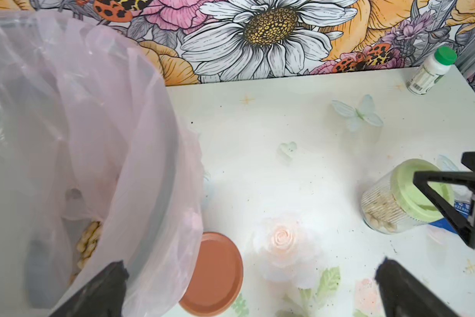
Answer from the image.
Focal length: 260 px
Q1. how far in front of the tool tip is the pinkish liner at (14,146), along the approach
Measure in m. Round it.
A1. 0.16 m

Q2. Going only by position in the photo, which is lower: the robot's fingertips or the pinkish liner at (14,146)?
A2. the robot's fingertips

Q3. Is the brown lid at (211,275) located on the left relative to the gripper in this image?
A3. yes

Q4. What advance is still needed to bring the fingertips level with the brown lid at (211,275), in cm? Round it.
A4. 13 cm

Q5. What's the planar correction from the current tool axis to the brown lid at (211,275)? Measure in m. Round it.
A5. 0.05 m to the left / 0.18 m down

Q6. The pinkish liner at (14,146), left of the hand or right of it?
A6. left

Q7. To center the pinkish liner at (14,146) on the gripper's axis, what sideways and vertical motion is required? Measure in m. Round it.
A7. 0.24 m to the left / 0.04 m down

